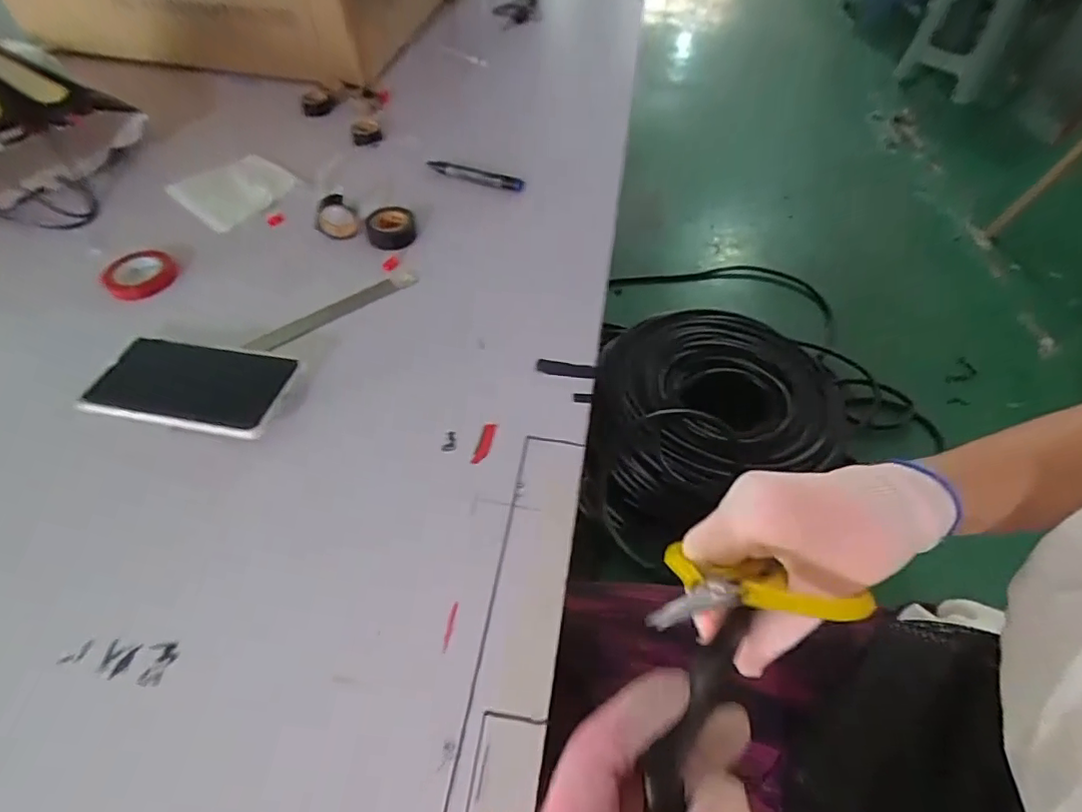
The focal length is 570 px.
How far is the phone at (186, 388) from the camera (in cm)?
44.8
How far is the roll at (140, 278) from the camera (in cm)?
54.3
